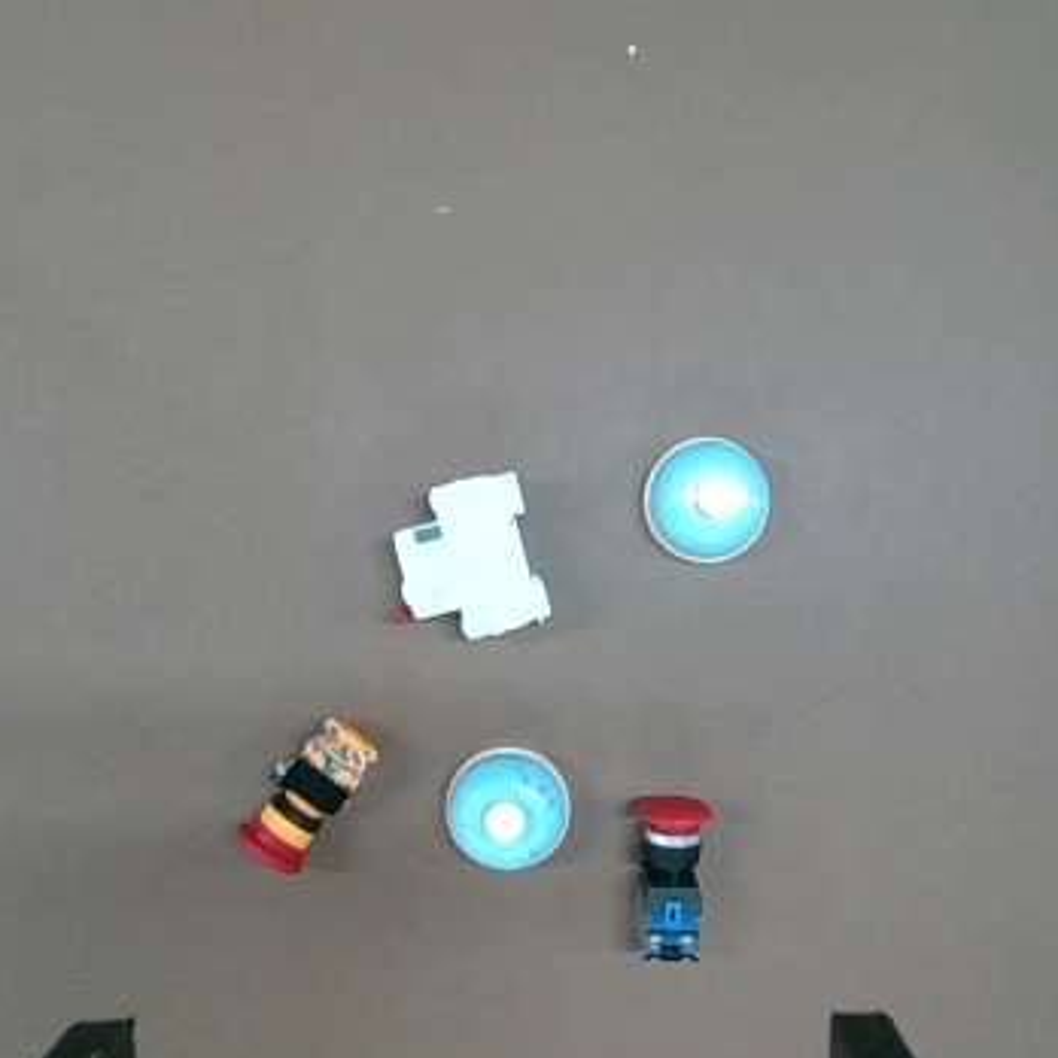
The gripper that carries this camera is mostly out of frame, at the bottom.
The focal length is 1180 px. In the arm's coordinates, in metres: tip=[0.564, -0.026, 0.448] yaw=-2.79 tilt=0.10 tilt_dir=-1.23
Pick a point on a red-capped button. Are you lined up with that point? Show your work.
Red-capped button: at (670, 816)
Going straight down, the gripper lands at: (532, 708)
Offset right in the picture ≈ 0.068 m
Offset up in the picture ≈ -0.053 m
Picture right, in the arm's axes = (cos(yaw), sin(yaw)) = (cos(-2.79), sin(-2.79)) = (-0.939, -0.344)
Picture up, in the arm's axes = (-sin(yaw), cos(yaw)) = (0.344, -0.939)
Move = offset right * picture right + offset up * picture up = 0.068 * (-0.939, -0.344) + (-0.053) * (0.344, -0.939) = (-0.082, 0.026) m
Goal = tip + move = (0.564, -0.026) + (-0.082, 0.026) = (0.482, 0.000) m
Distance to move = sqrt((-0.082)^2 + 0.026^2) = 0.086 m
Lined up (within 0.02 m)? 0.086 >= 0.02, so no
